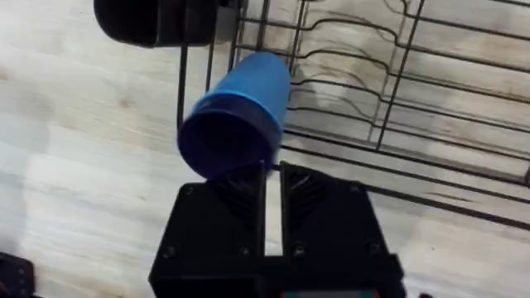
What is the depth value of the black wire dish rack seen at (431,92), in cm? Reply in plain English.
It's 31.3cm away.

